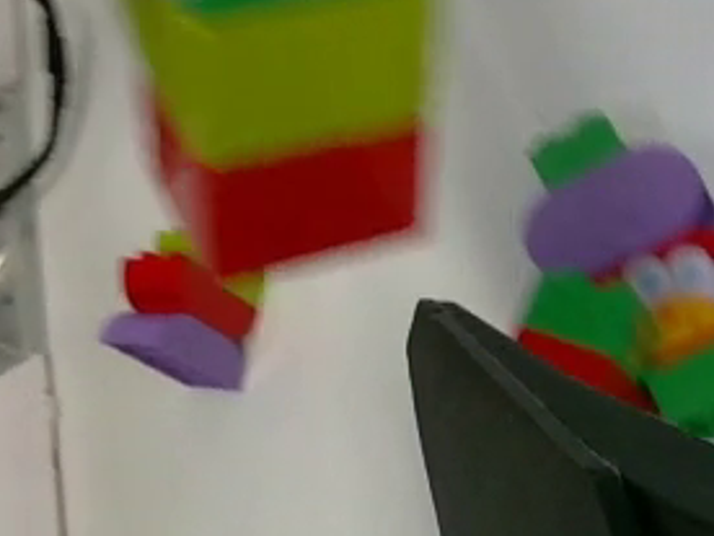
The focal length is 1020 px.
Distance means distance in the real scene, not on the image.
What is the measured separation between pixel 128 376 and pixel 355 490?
138 mm

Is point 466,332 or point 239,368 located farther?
point 239,368

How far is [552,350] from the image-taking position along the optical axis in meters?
0.330

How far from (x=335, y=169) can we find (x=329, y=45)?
0.059 feet

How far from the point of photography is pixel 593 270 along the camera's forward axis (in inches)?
14.46

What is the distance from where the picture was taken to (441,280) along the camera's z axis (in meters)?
0.431

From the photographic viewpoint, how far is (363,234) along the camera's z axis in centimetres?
14.1

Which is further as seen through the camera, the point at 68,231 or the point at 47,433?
the point at 68,231

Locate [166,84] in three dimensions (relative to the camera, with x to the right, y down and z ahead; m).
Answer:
(-0.025, -0.024, 0.129)

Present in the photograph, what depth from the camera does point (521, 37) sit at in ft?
1.503

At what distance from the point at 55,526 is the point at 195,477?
0.078 metres

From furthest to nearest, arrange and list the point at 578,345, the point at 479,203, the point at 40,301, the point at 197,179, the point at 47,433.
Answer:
the point at 40,301 > the point at 47,433 > the point at 479,203 > the point at 578,345 > the point at 197,179

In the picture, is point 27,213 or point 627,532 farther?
point 27,213

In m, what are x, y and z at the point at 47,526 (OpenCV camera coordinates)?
(-0.144, 0.121, 0.470)

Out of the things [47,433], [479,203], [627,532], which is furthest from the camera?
[47,433]

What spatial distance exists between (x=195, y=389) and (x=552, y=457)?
0.380 metres

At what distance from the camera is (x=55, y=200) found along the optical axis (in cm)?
56.6

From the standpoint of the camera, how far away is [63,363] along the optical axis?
0.512 metres

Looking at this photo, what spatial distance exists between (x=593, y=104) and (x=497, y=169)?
46mm

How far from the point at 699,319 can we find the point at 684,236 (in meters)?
0.030

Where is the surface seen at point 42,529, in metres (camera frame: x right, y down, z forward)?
(-0.147, 0.123, 0.471)

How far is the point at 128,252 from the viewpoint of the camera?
521 mm

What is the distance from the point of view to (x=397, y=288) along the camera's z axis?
17.25 inches
